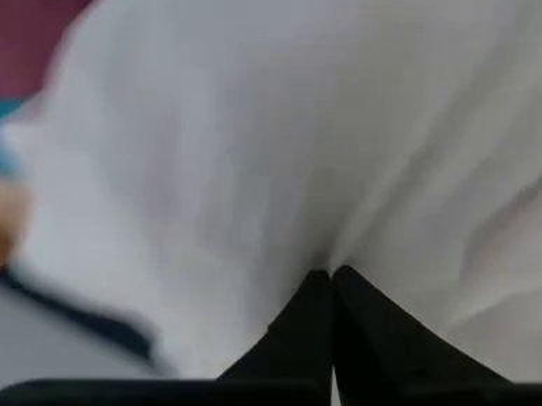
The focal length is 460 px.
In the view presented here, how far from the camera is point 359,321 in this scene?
0.08 metres

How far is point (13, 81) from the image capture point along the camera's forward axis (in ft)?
0.70

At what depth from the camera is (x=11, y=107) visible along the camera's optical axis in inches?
9.13

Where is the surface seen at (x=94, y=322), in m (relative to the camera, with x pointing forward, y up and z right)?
(0.274, -0.071, -0.104)

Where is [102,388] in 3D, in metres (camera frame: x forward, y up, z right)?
(0.035, -0.014, -0.013)

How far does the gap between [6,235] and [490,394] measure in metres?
0.54

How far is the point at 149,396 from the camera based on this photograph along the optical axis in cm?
3.5

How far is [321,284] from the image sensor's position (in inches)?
3.64

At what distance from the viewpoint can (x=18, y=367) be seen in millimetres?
248

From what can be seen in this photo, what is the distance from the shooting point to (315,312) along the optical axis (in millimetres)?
77

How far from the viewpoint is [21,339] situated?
0.26 m

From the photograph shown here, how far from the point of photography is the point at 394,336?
0.225 feet

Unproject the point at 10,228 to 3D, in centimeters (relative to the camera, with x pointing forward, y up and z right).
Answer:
(48.1, -2.7, -26.9)
